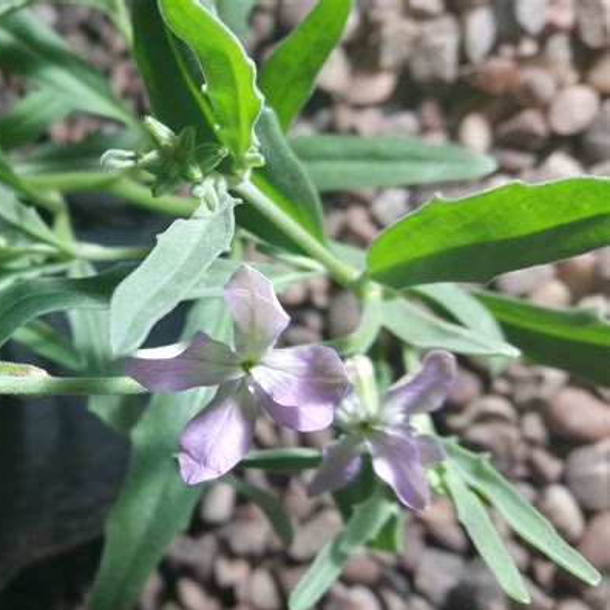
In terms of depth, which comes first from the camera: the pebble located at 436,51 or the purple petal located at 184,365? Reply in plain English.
The purple petal is in front.
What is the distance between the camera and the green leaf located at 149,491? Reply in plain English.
The green leaf located at 149,491 sits about 32.1cm away.
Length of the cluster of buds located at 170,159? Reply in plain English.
Roughly 2.0cm.
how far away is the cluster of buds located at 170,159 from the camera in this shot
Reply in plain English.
Around 25.4cm.
